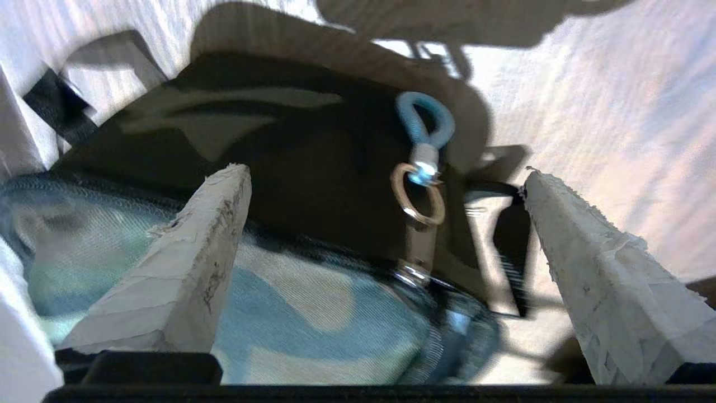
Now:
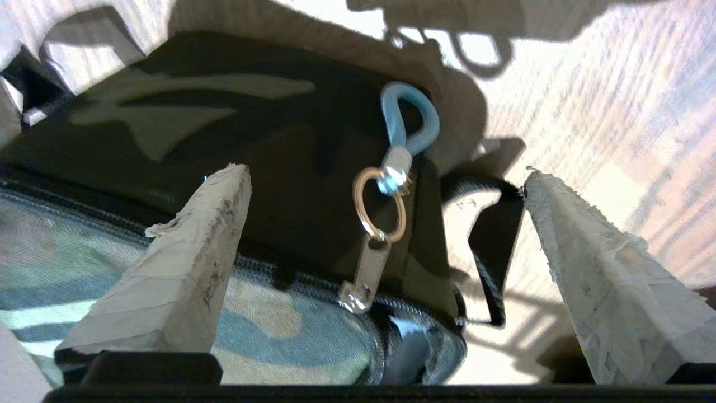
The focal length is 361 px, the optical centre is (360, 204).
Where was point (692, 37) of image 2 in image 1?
[676, 50]
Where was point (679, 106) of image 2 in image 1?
[670, 111]
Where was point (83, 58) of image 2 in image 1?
[103, 81]
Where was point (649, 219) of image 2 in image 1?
[647, 218]
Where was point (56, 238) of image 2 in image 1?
[126, 235]
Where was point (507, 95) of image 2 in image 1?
[511, 106]
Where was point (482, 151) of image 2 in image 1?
[492, 158]
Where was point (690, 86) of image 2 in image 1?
[678, 93]
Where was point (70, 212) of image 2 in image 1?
[142, 210]
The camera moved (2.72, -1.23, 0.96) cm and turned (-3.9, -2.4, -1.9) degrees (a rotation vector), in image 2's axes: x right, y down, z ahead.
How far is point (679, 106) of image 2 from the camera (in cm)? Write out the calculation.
Same point in image 1: (670, 111)
Lens distortion: small
Corrected for the turn = (670, 111) rotated by (3.9, 2.4, 1.9) degrees = (707, 91)
Disparity in x = 707 - 679 = 28 px
Pixels from centre = 707 - 360 = 347 px
Depth = (focal length * move right - pixels from centre * move ahead) / disparity = (361 * 2.72 - 347 * 0.96) / 28 = (981.92 - 333.12) / 28 = 648.8 / 28 = 23.2 cm
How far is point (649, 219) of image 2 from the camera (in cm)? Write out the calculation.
Same point in image 1: (647, 218)
Lens distortion: small
Corrected for the turn = (647, 218) rotated by (3.9, 2.4, 1.9) degrees = (672, 204)
Disparity in x = 672 - 649 = 23 px
Pixels from centre = 672 - 360 = 312 px
Depth = (focal length * move right - pixels from centre * move ahead) / disparity = (361 * 2.72 - 312 * 0.96) / 23 = (981.92 - 299.52) / 23 = 682.4 / 23 = 29.7 cm
